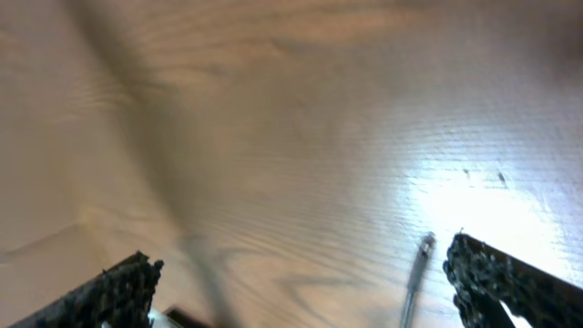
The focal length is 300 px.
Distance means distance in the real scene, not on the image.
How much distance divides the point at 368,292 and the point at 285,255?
0.08m

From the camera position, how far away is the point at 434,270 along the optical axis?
0.19 metres

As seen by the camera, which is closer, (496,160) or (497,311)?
(497,311)

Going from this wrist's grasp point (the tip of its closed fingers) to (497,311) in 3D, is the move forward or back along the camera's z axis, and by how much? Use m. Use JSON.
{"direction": "back", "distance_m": 0.027}

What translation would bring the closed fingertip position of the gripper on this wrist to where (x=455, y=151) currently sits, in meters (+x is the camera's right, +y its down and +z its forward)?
(0.089, -0.041, 0.063)

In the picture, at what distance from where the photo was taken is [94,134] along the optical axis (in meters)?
0.50

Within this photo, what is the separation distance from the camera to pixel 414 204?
18.3cm

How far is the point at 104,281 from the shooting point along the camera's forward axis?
0.07 meters

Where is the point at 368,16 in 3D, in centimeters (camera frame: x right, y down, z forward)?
(4.4, -8.0, 16.2)

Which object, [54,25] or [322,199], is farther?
[54,25]

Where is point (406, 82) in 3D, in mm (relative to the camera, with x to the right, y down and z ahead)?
(65, -44, 161)

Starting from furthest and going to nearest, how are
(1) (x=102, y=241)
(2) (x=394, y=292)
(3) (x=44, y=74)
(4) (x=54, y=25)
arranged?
(1) (x=102, y=241)
(3) (x=44, y=74)
(4) (x=54, y=25)
(2) (x=394, y=292)

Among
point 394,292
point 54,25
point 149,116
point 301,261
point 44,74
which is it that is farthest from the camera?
point 44,74

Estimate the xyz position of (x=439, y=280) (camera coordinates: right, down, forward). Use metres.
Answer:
(0.046, 0.036, 0.089)

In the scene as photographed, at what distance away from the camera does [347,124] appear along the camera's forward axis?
193 mm

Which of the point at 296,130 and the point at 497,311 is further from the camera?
the point at 296,130

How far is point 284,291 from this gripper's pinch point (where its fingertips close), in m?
0.23

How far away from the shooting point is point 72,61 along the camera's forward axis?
0.45 metres

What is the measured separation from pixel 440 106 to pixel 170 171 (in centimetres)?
31.5

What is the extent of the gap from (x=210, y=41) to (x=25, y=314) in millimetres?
848

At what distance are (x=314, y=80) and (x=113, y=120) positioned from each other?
35.4cm

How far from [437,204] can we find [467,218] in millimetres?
17

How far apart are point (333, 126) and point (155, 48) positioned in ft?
0.70

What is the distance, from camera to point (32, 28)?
1.672 feet

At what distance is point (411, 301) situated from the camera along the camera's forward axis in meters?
0.21

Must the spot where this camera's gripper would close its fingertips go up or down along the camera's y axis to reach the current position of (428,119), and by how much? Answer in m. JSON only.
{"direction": "up", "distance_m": 0.058}

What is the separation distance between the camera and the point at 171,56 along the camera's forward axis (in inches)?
11.30
